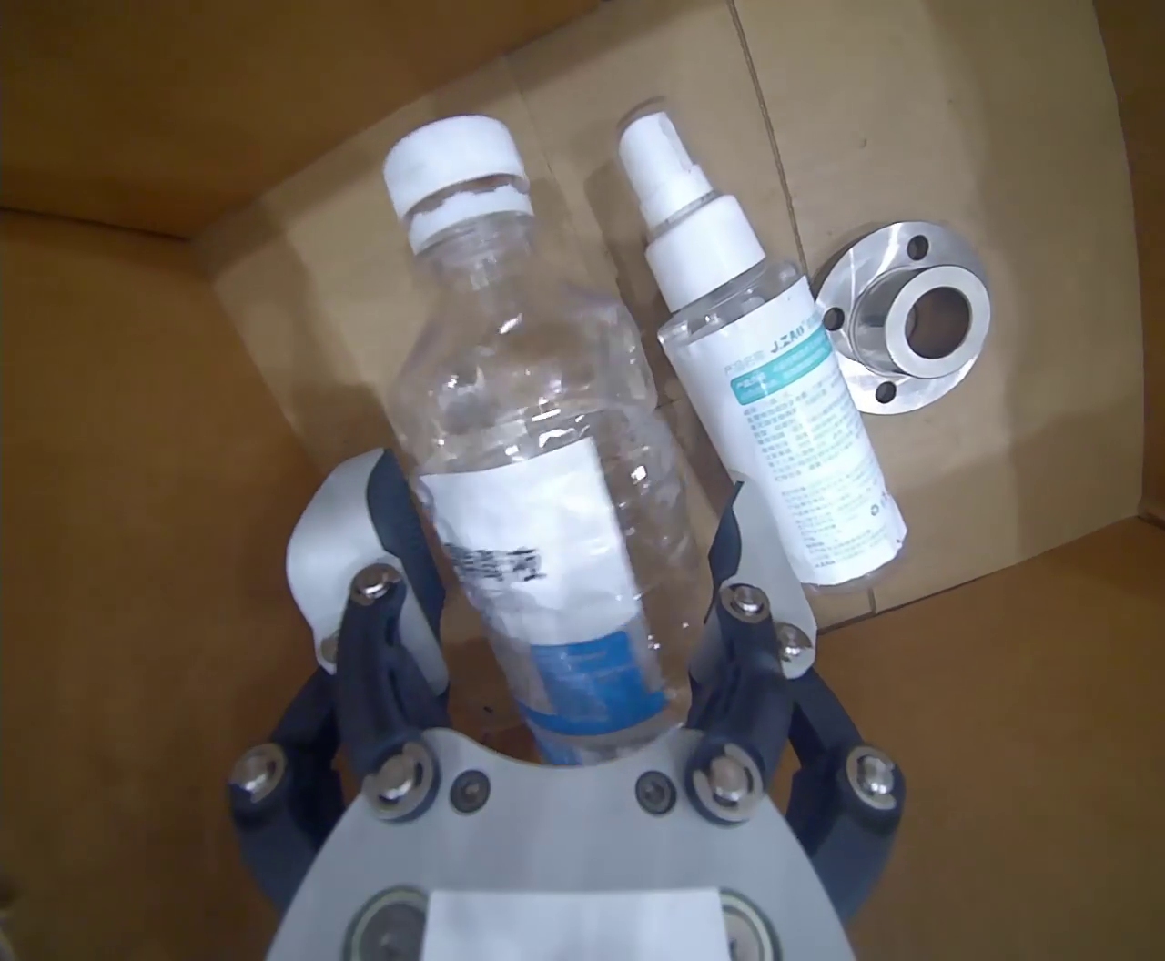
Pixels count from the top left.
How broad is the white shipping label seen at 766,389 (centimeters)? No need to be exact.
4 centimeters
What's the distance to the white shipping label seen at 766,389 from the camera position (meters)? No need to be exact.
0.11 meters
